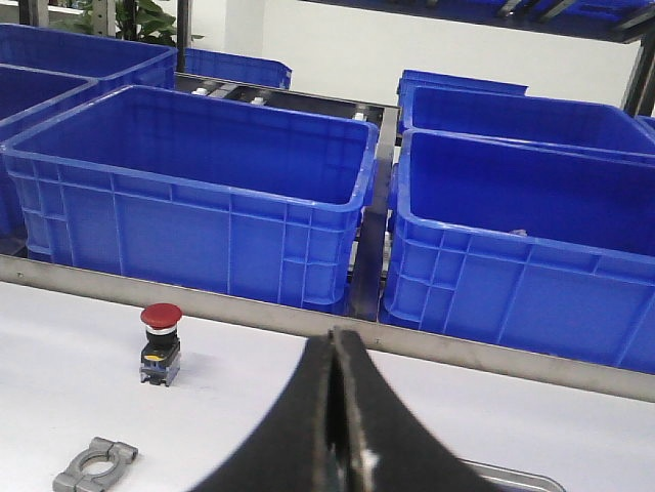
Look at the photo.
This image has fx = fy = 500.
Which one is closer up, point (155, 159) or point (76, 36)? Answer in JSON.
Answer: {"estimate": "point (155, 159)"}
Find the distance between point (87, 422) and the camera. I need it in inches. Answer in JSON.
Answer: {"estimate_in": 17.9}
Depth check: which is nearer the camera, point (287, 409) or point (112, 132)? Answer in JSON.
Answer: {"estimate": "point (287, 409)"}
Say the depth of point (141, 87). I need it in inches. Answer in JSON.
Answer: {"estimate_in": 32.5}
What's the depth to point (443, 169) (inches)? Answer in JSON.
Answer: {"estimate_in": 31.6}
